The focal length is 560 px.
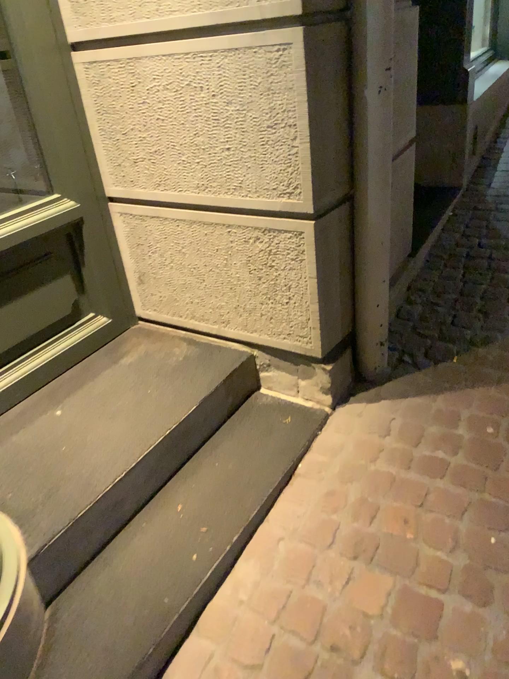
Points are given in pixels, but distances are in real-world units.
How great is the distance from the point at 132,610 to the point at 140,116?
4.52ft

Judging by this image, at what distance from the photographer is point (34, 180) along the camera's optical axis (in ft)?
7.87

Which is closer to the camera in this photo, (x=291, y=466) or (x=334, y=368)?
(x=291, y=466)

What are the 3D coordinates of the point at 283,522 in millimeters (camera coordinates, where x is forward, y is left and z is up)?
(1532, -83, -522)

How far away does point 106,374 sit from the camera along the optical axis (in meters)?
1.92

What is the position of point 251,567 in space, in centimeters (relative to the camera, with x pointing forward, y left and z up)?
(143, 0, -60)

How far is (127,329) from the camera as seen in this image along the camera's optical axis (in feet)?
7.09

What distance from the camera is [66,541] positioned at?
136 centimetres

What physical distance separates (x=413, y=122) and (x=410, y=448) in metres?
1.95

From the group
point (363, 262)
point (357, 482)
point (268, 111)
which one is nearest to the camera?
point (268, 111)

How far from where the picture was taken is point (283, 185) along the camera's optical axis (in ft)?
5.12

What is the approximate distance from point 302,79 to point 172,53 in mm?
413

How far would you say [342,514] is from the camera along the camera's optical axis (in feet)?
5.01

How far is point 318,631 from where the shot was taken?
1.28 m

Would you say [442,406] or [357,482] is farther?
[442,406]

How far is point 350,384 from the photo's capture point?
6.30ft

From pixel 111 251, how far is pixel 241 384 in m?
0.67

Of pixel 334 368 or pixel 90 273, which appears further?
pixel 90 273

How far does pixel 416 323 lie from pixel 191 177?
104 centimetres

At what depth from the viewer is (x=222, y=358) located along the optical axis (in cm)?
195

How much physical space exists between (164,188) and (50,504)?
1.01 m

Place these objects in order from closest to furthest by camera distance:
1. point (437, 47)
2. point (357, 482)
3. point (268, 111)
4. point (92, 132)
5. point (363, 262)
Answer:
1. point (268, 111)
2. point (357, 482)
3. point (363, 262)
4. point (92, 132)
5. point (437, 47)

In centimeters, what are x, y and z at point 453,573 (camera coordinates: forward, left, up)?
(134, -48, -58)
